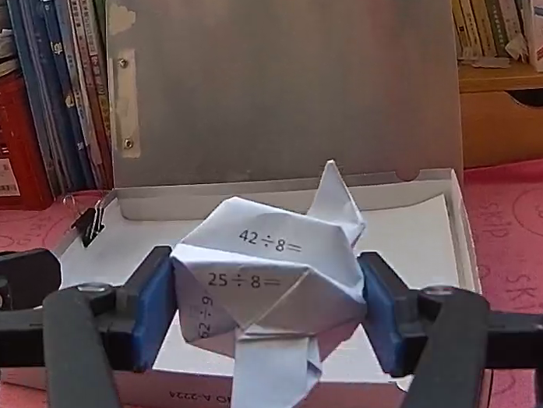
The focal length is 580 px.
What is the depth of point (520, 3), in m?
0.51
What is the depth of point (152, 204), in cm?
50.3
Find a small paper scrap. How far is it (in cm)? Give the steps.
Position in the image: (267, 282)
Edges: (188, 341), (355, 255)
Size in pixels = √((355 - 188)² + (341 - 255)²) = 188 px
Physical size ≈ 4.3 cm
Depth = focal length · physical size / size in pixels = 580 · 4.3 / 188 = 13.3 cm
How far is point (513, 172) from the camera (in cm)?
47.5
